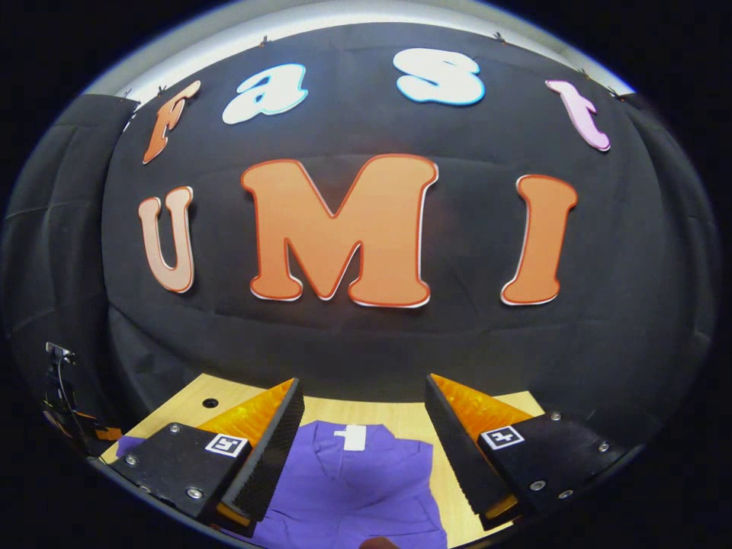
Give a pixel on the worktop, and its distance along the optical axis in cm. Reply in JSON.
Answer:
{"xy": [399, 415], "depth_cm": 56.5}

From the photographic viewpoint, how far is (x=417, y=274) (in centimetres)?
43.5

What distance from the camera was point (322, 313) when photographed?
1.596 feet

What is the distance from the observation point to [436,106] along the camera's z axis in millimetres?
339

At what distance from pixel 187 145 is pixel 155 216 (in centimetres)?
23.4

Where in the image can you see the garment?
(353, 488)

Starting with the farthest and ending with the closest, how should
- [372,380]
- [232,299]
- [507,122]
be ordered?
[372,380], [232,299], [507,122]

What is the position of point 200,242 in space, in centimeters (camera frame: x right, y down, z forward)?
(-37.6, -8.5, 46.1)

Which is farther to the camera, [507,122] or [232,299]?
[232,299]

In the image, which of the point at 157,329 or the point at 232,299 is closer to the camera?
the point at 232,299

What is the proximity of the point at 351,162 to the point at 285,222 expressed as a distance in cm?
17.0

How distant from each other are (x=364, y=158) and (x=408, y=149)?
3.17 inches

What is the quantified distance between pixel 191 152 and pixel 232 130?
13.3 cm

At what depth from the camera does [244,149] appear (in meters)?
0.395

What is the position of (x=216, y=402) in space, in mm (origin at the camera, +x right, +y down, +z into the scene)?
(-448, 439, 537)

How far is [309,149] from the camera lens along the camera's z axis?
38.6 centimetres

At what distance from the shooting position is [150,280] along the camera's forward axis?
1.683 feet

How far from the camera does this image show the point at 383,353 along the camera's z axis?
0.523 metres

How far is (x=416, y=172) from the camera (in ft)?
1.241
